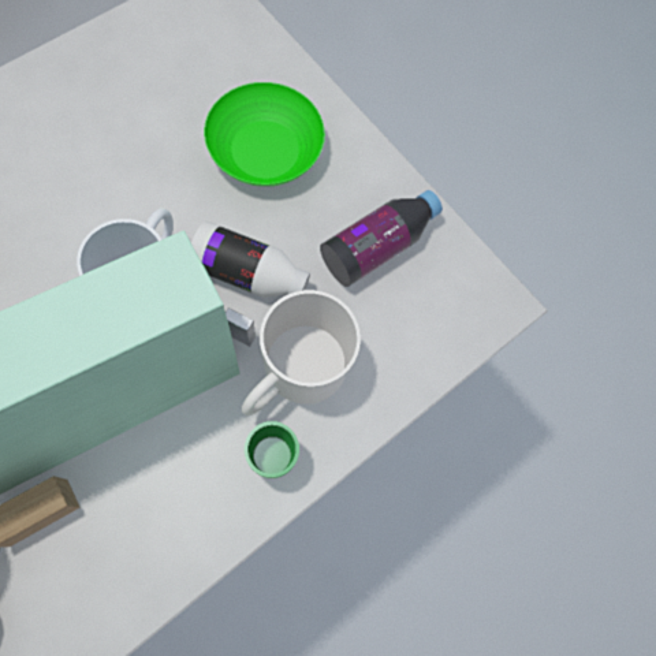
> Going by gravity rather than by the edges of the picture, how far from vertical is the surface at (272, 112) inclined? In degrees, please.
52
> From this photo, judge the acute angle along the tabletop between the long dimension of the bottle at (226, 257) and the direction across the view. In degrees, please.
21
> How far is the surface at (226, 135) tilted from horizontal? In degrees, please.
38
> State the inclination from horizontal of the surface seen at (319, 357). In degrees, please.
0
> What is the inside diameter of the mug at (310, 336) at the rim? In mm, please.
84
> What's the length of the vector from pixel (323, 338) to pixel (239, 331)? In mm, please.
92
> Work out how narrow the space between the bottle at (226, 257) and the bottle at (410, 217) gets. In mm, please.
27
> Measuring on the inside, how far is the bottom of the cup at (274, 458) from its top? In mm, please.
51
